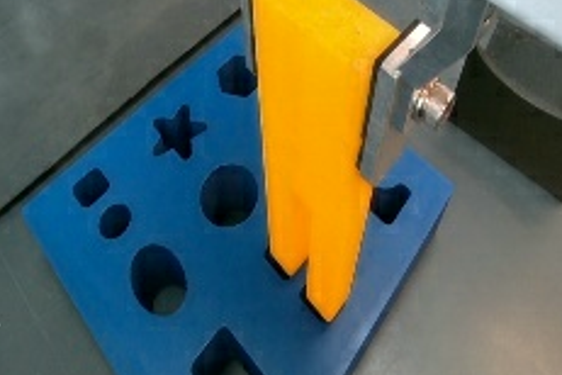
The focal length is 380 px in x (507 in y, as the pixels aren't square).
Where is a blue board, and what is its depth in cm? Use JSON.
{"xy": [169, 208], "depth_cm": 27.2}
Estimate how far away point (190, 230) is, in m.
0.263
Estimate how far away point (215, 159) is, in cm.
29.2
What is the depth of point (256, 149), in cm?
29.6
